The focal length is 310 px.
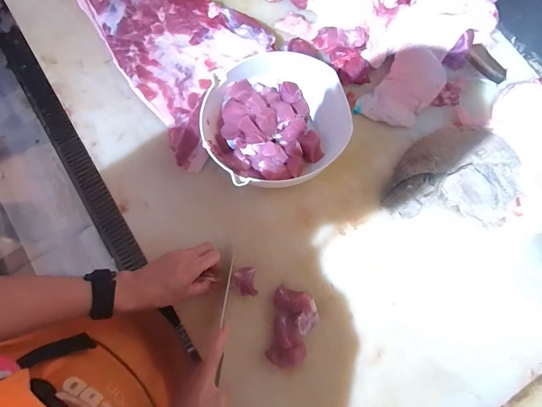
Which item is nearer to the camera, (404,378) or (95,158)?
(404,378)

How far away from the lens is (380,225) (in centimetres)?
52.4

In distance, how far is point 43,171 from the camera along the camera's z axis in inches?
56.28

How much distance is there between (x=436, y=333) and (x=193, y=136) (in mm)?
519

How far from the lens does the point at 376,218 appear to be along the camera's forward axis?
527 mm

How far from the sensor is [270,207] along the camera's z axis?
21.20 inches

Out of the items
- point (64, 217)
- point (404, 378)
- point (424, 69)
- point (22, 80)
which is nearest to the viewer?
point (404, 378)

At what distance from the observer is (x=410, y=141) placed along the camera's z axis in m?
0.559

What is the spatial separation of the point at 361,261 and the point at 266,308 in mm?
175

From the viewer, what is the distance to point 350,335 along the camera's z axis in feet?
1.563

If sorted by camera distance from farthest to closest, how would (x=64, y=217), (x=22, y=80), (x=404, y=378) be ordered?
(x=22, y=80) > (x=64, y=217) > (x=404, y=378)

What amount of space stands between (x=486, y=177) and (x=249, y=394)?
50.9 centimetres

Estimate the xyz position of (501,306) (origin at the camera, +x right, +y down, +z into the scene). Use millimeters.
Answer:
(394, 176, 521)

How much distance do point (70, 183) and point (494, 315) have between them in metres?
1.611

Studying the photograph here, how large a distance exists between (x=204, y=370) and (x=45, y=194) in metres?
1.427

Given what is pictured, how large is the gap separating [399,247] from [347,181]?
5.66 inches

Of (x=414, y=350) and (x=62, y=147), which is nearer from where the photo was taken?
(x=414, y=350)

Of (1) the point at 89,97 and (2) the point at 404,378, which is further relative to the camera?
(1) the point at 89,97

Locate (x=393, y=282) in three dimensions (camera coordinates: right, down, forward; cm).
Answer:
(20.5, 13.1, 51.0)

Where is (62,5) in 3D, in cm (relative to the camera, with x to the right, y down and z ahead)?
(-42.7, -40.5, 62.6)

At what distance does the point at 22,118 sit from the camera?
152.9 centimetres

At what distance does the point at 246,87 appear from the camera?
20.15 inches

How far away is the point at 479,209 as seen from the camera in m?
0.521
